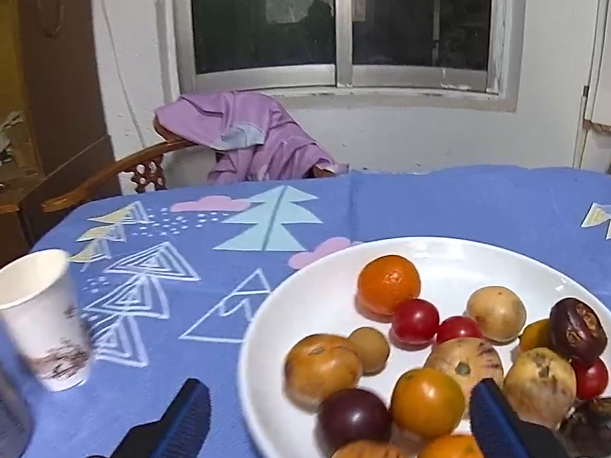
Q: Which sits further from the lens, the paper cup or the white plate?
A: white plate
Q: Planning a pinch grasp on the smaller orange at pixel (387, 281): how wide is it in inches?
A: 1.8
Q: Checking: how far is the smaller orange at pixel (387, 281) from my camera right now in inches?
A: 11.2
